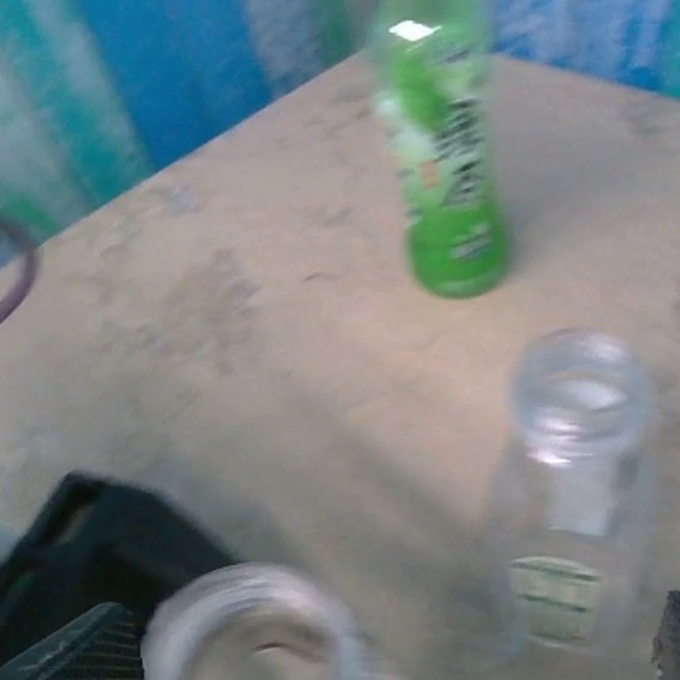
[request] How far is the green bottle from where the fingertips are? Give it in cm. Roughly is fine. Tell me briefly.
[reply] Measured at the fingertips, my distance to the green bottle is 32 centimetres.
